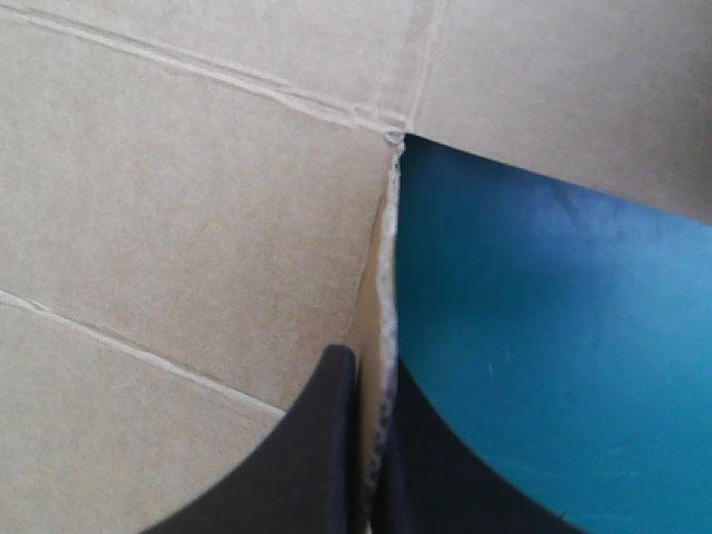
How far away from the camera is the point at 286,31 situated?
169 mm

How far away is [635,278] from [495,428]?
6.4 centimetres

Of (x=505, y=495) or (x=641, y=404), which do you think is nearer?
(x=505, y=495)

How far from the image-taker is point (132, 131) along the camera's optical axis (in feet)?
0.609

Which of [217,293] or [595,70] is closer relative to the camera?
[595,70]

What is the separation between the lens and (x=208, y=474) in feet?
0.671

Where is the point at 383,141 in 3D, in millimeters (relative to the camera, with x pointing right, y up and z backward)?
(9, 31, -170)

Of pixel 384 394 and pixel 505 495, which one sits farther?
pixel 384 394

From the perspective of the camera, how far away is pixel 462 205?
0.554ft

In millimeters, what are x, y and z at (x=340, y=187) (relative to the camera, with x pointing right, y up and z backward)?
(-4, 17, -175)

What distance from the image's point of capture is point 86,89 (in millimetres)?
186

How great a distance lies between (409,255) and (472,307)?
26mm

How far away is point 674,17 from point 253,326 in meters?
0.156

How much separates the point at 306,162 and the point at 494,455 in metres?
0.114

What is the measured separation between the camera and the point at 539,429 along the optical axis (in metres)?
0.177

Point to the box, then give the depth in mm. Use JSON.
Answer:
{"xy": [190, 200], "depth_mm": 186}

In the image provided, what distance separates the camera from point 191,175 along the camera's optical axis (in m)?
0.184

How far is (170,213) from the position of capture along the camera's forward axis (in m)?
0.189

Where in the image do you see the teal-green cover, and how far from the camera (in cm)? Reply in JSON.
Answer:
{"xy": [556, 335], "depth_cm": 17.1}
